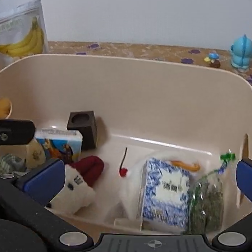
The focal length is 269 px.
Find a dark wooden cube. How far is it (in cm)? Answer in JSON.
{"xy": [84, 126], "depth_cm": 32.4}
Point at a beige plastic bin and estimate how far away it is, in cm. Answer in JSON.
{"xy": [157, 79], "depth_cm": 31.4}
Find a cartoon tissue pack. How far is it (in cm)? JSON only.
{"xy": [58, 142], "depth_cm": 29.2}
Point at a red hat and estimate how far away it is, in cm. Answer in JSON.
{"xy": [91, 168], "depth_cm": 30.1}
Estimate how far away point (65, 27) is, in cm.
67.4
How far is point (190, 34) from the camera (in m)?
0.63
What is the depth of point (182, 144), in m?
0.34
